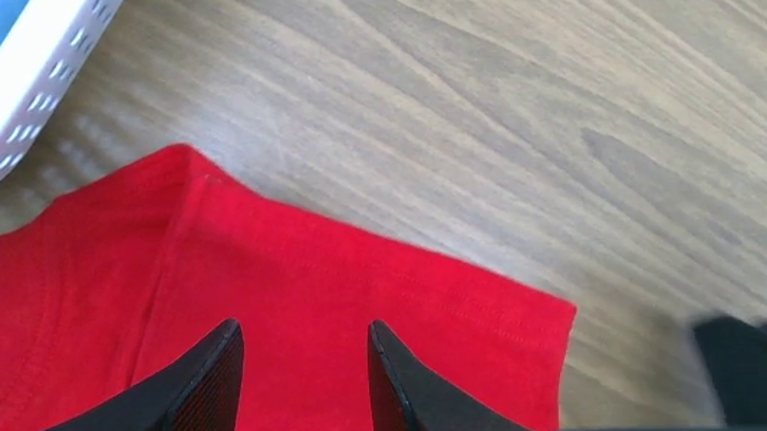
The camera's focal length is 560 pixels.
Input: If you stood in front of the camera looking at it, would the red cloth seen at x=99, y=292 be on your right?
Output: yes
Input: Pushing the red cloth seen at x=99, y=292 rightward: does that bring it nearer the image centre?
Output: yes
